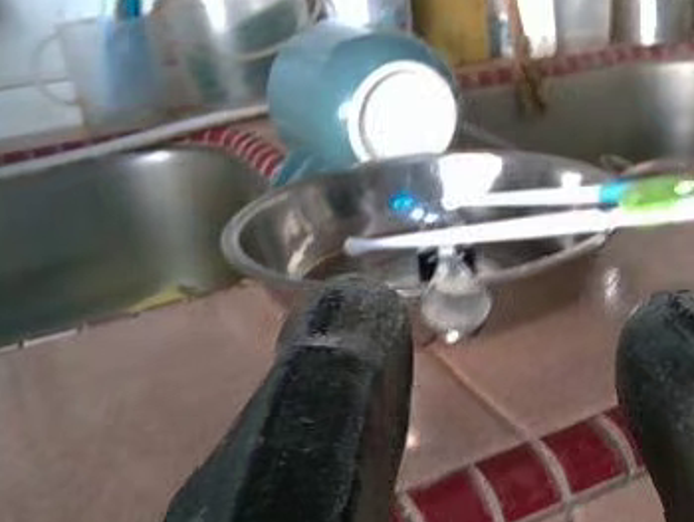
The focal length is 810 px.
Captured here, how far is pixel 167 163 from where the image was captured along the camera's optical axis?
1.968ft

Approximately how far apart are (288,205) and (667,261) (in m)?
0.14

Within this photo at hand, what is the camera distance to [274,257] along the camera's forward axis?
0.953 ft

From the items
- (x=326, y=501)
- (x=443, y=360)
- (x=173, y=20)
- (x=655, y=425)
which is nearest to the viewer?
(x=326, y=501)

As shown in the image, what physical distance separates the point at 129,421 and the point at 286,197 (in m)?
0.11

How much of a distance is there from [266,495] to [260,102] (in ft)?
1.81

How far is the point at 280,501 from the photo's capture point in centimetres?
6.2

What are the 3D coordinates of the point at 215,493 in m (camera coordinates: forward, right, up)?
(0.065, -0.010, -0.018)

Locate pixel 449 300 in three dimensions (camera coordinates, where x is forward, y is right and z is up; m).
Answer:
(0.194, 0.025, -0.010)

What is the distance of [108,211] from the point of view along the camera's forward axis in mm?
602

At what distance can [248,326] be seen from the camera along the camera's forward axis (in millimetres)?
282

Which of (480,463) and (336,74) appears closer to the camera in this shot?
(480,463)

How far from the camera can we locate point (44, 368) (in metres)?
0.28

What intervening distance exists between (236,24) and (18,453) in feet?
1.34

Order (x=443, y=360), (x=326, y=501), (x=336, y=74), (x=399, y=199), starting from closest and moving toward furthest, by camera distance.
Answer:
1. (x=326, y=501)
2. (x=443, y=360)
3. (x=399, y=199)
4. (x=336, y=74)

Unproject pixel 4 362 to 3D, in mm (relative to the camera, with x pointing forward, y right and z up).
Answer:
(283, -112, -34)

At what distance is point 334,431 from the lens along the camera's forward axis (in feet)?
0.22

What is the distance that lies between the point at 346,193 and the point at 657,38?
1.836 ft

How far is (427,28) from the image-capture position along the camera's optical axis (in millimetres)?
715

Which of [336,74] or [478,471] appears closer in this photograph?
[478,471]

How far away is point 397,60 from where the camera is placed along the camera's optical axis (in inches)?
14.60

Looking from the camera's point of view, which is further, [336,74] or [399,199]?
[336,74]

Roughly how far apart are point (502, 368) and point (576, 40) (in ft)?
1.93
